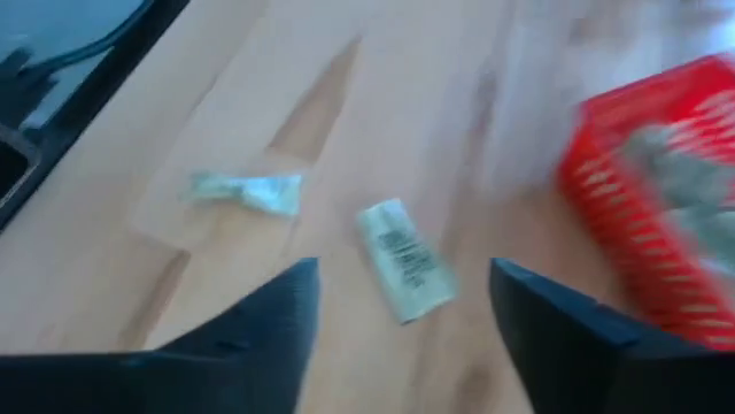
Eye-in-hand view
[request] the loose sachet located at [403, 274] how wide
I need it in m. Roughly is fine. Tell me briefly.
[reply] Roughly 0.03 metres.
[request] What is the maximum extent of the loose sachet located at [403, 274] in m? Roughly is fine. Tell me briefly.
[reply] close to 0.06 metres
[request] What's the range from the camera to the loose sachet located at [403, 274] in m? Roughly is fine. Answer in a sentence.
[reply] The camera is 0.20 metres from the loose sachet located at [403, 274].
